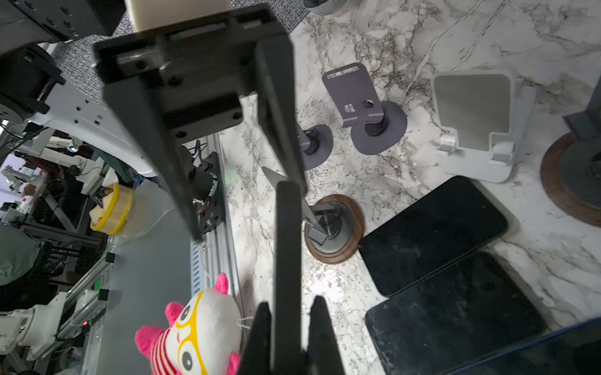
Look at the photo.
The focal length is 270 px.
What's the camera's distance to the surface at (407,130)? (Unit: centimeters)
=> Approximately 38.0cm.
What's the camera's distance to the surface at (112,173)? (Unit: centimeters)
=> Approximately 93.3cm.
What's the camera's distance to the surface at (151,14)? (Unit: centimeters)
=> Approximately 10.3cm.
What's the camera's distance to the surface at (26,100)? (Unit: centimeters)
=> Approximately 31.2cm.
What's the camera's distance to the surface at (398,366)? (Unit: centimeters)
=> Approximately 29.1cm.
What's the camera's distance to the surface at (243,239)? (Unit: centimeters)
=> Approximately 50.0cm.
